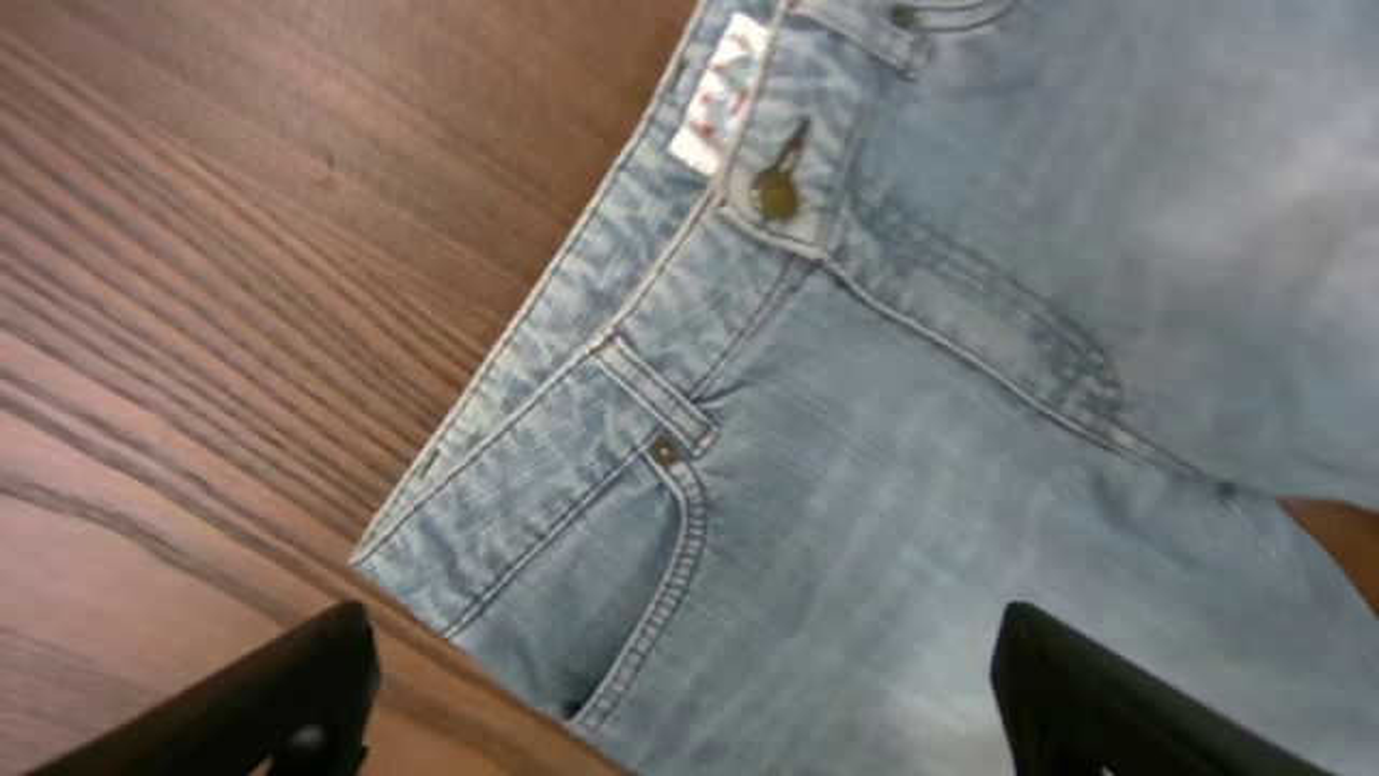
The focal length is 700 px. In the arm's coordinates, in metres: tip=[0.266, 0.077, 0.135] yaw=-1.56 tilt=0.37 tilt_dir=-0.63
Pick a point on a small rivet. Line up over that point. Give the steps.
Small rivet: pixel (662, 449)
Where the gripper would land: (589, 418)
Offset right in the picture ~ 0.026 m
Offset up in the picture ~ -0.012 m
Picture right, in the arm's axes = (cos(yaw), sin(yaw)) = (cos(-1.56), sin(-1.56)) = (0.011, -1.000)
Picture up, in the arm's axes = (-sin(yaw), cos(yaw)) = (1.000, 0.011)
Move = offset right * picture right + offset up * picture up = 0.026 * (0.011, -1.000) + (-0.012) * (1.000, 0.011) = (-0.012, -0.026) m
New position = tip + move = (0.266, 0.077) + (-0.012, -0.026) = (0.254, 0.051) m
Distance to move = sqrt((-0.012)**2 + (-0.026)**2) = 0.029 m
Already lined up (within 0.02 m)? 0.029 >= 0.02, so no
